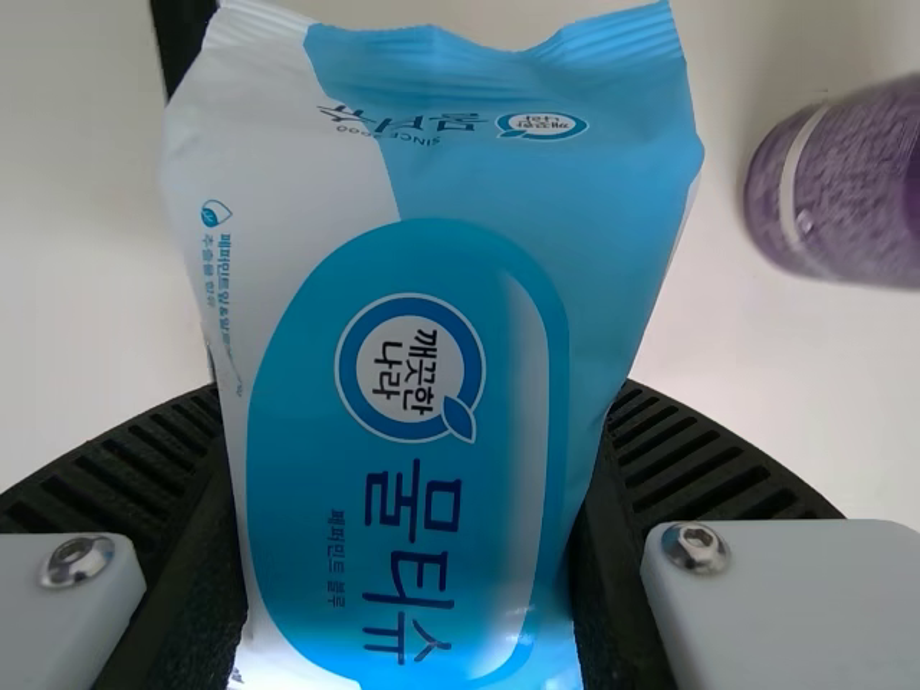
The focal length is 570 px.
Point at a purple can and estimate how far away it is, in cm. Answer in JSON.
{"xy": [831, 187], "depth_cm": 14.7}
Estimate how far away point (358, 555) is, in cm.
7.7
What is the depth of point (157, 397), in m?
0.183
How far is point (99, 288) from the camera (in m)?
0.175
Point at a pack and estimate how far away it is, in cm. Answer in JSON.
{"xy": [446, 302], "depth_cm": 7.1}
